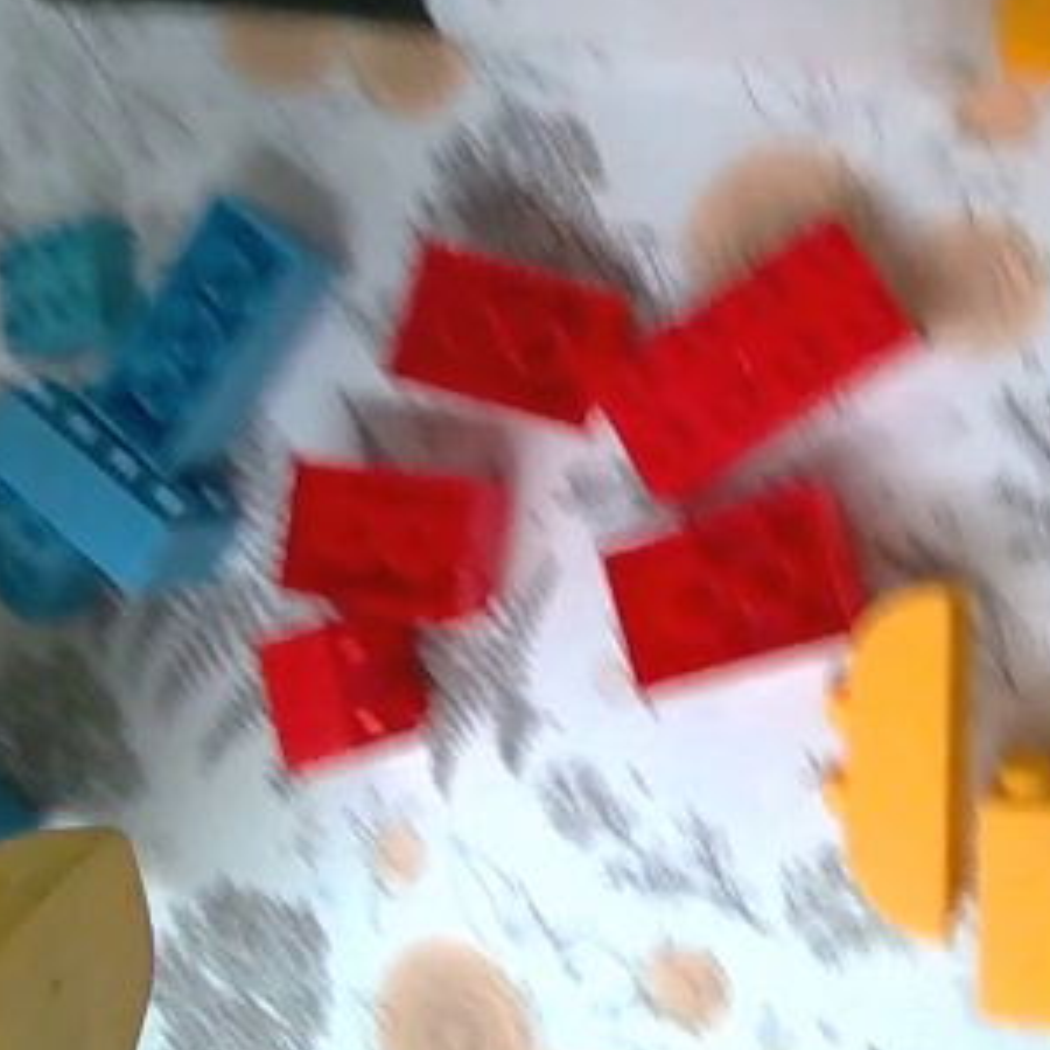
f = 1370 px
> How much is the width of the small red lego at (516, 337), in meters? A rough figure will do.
0.03 m
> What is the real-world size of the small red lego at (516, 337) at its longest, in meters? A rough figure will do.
0.05 m
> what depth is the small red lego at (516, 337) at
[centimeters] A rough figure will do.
30 cm
